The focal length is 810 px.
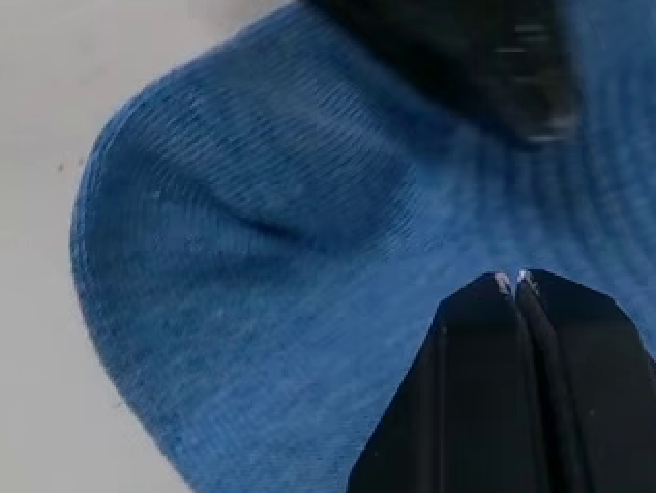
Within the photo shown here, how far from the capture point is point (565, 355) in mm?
71

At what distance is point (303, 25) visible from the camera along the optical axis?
0.130 meters

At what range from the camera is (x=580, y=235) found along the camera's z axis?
0.378ft

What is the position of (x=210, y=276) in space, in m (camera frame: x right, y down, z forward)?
(-0.016, 0.004, 0.119)

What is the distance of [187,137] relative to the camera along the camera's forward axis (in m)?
0.121

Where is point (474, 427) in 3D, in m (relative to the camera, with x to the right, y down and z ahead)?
(0.012, 0.015, 0.065)

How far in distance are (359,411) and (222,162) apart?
42 mm

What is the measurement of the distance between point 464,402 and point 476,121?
0.148ft

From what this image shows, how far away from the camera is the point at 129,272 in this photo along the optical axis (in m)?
0.118

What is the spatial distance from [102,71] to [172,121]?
0.272 ft

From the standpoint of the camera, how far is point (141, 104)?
119 mm

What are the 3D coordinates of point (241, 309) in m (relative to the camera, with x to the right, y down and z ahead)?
(-0.012, 0.009, 0.118)

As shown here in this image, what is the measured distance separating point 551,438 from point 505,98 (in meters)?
0.045

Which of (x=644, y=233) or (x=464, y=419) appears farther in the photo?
(x=644, y=233)

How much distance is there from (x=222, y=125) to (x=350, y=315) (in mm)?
34

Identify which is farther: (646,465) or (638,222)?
(638,222)

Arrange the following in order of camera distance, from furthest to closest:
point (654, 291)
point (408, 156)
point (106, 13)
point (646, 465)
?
1. point (106, 13)
2. point (408, 156)
3. point (654, 291)
4. point (646, 465)

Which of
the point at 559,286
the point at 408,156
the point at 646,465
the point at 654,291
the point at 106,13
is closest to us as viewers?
the point at 646,465

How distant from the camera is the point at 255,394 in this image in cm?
11.0

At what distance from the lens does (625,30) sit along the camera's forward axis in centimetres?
11.9

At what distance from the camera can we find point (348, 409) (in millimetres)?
106

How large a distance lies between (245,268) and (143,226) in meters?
0.015

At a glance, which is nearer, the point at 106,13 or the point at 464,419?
the point at 464,419
